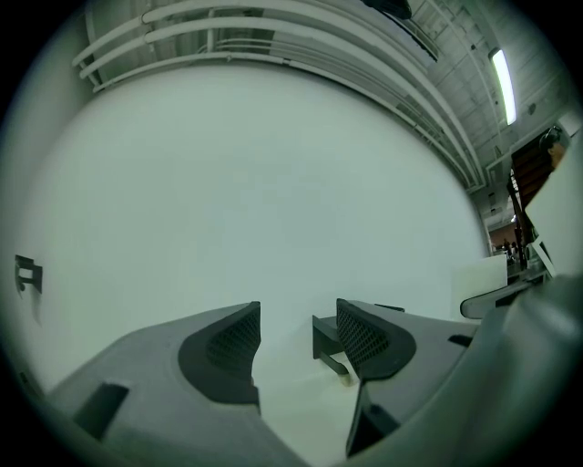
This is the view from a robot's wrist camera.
Input: Distance of the point at <238, 199> from the lens?
Output: The distance from the camera to the point at <238, 199> is 27.9 centimetres.
Input: For this image, determine the depth of the point at <363, 180>.
Output: The camera sees the point at <363, 180> at a depth of 41.1 centimetres.
Input: Depth reading at the point at <384, 127>?
Output: Measured from the camera, the point at <384, 127> is 73.2 centimetres away.
Input: Range to the point at <244, 261>?
Output: The z-distance from the camera to the point at <244, 261> is 24.4 centimetres.
